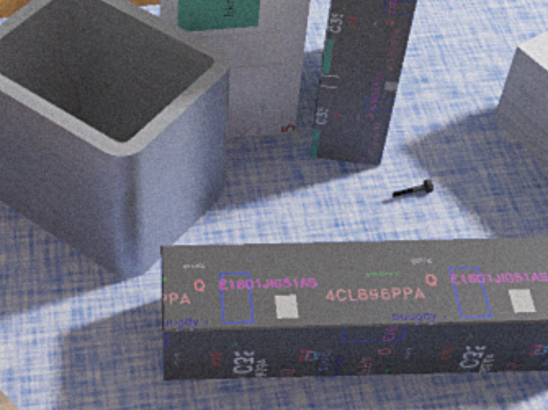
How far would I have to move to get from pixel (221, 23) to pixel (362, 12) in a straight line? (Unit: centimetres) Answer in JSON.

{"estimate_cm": 6.8}

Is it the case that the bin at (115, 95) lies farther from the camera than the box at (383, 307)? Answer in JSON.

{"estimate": true}

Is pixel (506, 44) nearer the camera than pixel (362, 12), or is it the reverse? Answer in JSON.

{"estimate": "pixel (362, 12)"}

